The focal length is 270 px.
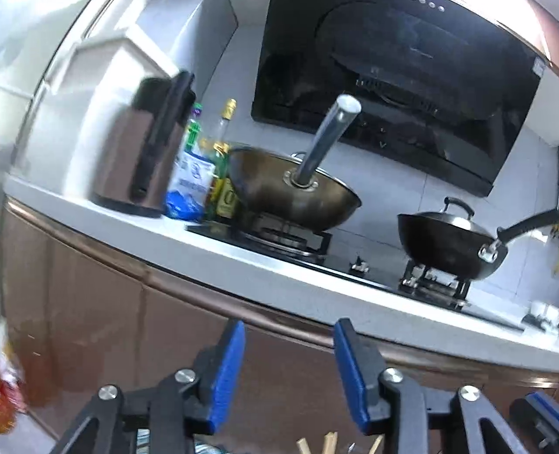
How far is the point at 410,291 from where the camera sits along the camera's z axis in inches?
16.62

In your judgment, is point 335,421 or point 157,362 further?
point 157,362

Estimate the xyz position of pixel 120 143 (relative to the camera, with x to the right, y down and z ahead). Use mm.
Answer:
(-292, -160, 414)

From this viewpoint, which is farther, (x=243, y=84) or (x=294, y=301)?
(x=243, y=84)

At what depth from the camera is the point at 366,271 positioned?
17.78 inches

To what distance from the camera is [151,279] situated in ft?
1.142

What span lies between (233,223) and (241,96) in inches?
20.21

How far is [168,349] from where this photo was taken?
0.346 m

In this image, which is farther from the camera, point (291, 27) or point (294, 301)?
point (291, 27)

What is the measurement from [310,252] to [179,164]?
36.1 cm

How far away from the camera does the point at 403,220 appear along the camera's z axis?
2.006 feet

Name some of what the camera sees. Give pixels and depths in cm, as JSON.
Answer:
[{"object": "bronze wok", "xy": [293, 192], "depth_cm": 50.5}, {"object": "white countertop", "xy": [223, 254], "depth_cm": 33.0}, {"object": "lidded black wok", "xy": [446, 240], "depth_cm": 50.1}]

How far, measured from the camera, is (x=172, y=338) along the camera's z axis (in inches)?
13.57

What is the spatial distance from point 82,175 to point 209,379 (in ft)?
1.714

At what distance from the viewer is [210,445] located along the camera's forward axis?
34.2 centimetres

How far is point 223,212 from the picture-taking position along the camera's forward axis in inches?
32.71

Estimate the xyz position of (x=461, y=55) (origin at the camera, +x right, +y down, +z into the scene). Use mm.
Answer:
(489, -496, 498)

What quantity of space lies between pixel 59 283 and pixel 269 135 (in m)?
0.787
